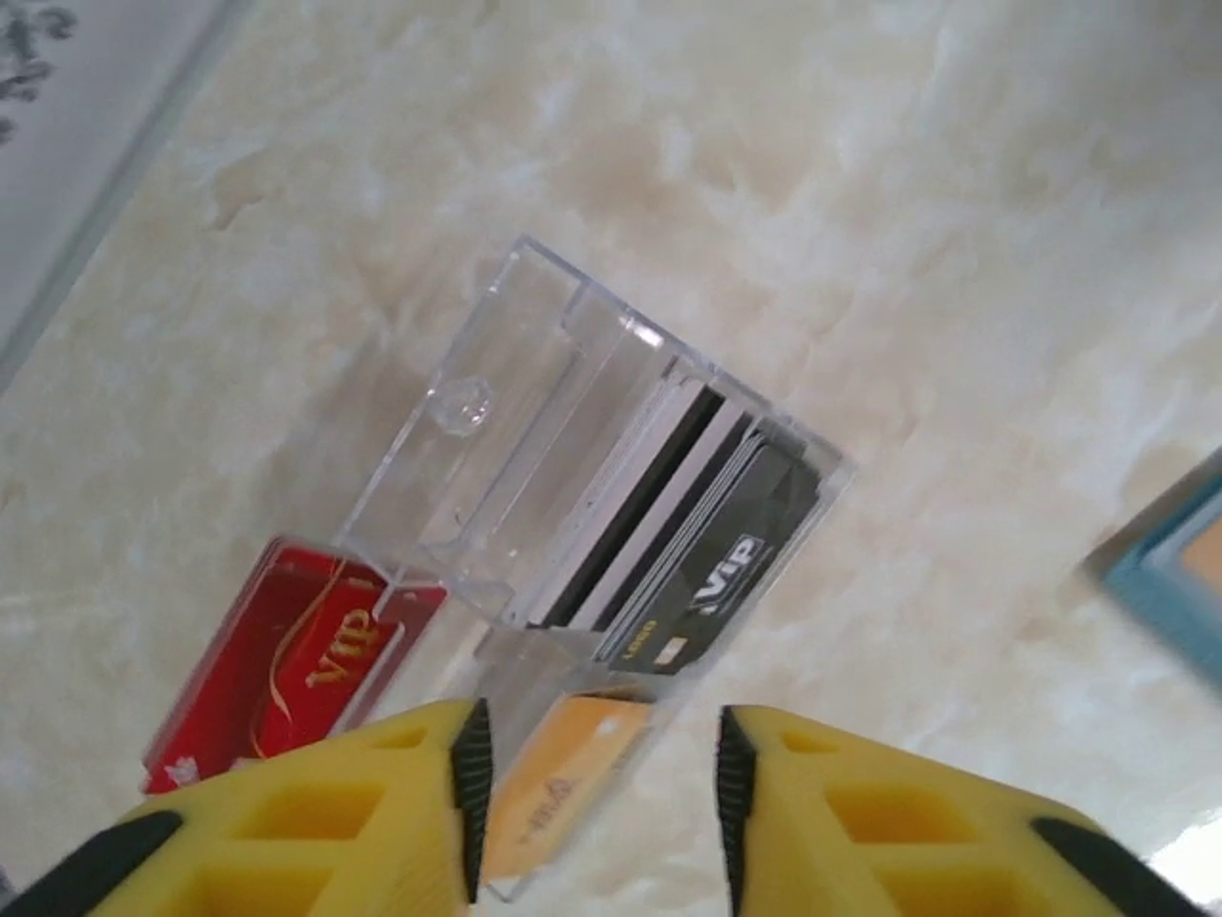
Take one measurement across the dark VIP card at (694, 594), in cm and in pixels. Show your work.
Physical size ≈ 8.6 cm
Edges: (637, 672), (795, 459)
Apparent size = √((795 − 637)² + (672 − 459)²) = 265 px
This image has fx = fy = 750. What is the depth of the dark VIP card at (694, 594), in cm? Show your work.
Distance = focal length × physical size / apparent size = 750 × 8.6 / 265 = 24.3 cm
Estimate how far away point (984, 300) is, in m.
0.247
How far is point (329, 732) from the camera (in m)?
0.234
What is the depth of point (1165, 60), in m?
0.231
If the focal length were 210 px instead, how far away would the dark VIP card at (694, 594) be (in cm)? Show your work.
Distance = focal length × physical size / apparent size = 210 × 8.6 / 265 = 6.8 cm
